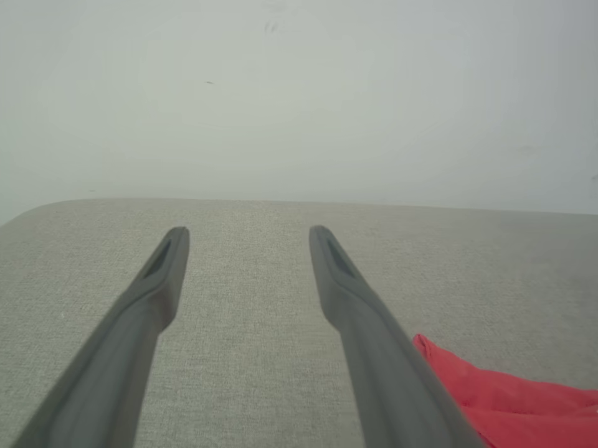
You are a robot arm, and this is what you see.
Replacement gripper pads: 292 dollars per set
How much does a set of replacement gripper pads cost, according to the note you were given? 292 dollars
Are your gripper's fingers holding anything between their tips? No, nothing is held.
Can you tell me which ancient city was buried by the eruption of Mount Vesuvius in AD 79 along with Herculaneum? Pompeii
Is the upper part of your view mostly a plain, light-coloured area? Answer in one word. Yes
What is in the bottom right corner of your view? A piece of red fabric
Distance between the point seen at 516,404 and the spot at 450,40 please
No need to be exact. Around 57 cm, point to point.
